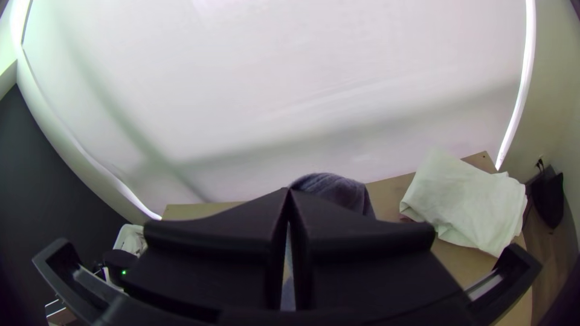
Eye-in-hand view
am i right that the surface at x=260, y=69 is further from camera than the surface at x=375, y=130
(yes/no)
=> No
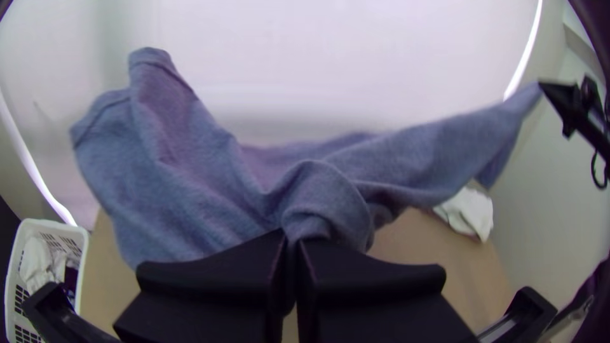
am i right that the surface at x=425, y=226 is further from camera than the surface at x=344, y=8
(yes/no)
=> Yes
